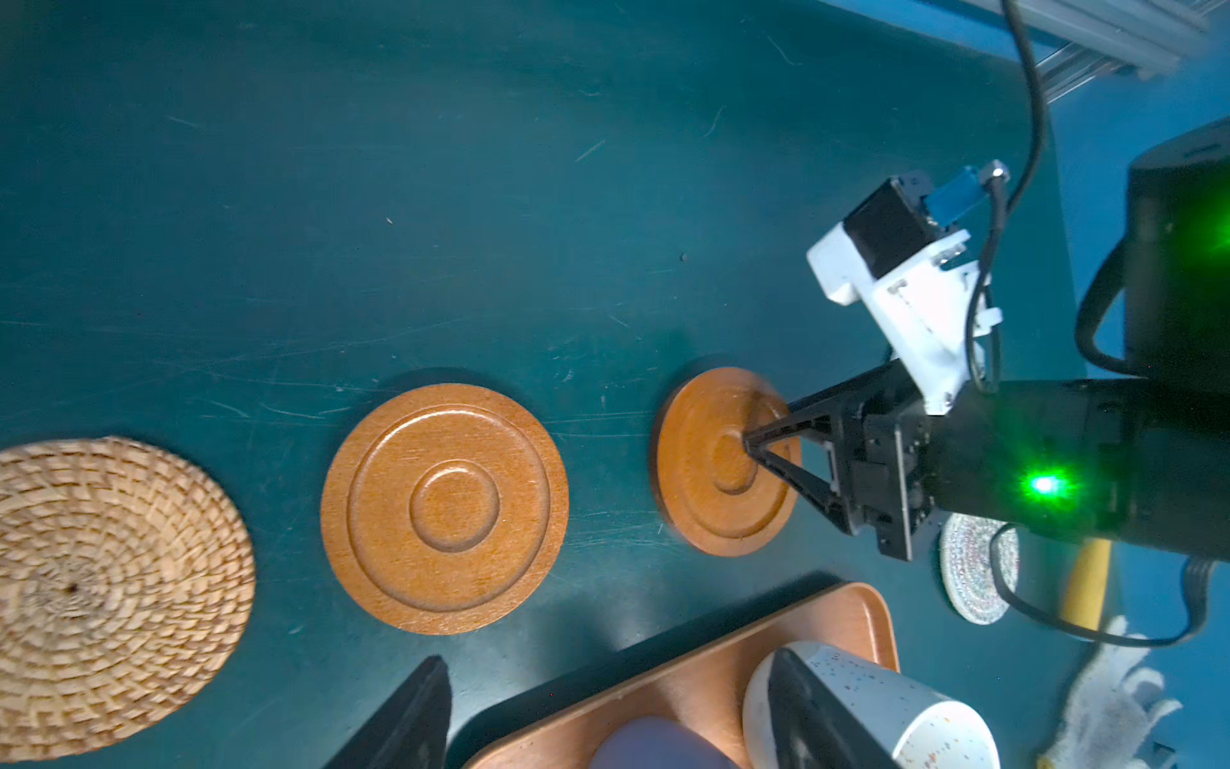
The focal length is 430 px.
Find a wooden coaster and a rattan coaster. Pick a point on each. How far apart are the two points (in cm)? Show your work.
Wooden coaster: at (446, 487), depth ~ 20.1 cm
Rattan coaster: at (125, 548), depth ~ 15.9 cm
Offset across the image ~ 10.5 cm
Depth offset = 20.1 - 15.9 = 4.2 cm
Straight-line distance = sqrt(offset across the image**2 + depth offset**2) = sqrt(10.5**2 + 4.2**2) = 11.3 cm
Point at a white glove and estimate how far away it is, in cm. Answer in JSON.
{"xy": [1112, 711], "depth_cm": 42.9}
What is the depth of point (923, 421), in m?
0.18
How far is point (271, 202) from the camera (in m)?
0.19
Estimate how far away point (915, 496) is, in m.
0.18
